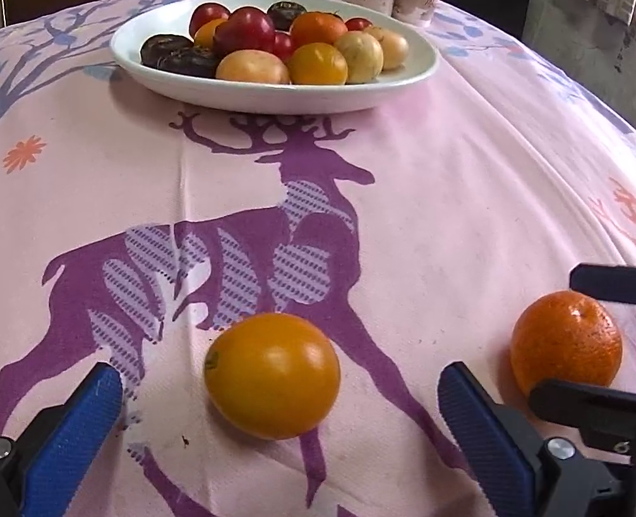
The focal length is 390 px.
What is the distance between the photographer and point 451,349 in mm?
145

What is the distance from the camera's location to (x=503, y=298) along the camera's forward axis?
0.164 meters

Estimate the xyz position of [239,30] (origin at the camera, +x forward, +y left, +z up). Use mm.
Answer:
(216, 47, 148)

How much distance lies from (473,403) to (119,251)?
147 mm

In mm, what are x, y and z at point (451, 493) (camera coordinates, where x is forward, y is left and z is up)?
(108, -47, -78)

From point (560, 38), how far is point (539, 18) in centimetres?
13.4

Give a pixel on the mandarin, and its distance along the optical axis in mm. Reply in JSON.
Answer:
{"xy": [566, 342], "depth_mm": 112}

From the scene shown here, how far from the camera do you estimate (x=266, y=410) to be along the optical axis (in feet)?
0.312

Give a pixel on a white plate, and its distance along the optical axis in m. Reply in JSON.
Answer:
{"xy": [386, 85], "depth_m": 0.205}

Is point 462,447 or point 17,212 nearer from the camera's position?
point 462,447

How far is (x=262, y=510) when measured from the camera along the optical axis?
9.9 centimetres

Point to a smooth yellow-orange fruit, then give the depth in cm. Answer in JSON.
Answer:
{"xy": [271, 375], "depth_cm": 9.5}

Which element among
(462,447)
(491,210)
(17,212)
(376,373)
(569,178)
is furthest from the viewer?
(569,178)

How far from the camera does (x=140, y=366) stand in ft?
0.403

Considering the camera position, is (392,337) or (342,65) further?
(342,65)

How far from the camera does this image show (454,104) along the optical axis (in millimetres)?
285

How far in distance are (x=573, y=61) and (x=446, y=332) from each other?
166.4 cm

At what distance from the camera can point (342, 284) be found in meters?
0.158

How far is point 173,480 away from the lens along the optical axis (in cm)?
10.0

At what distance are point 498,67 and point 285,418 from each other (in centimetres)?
41.6
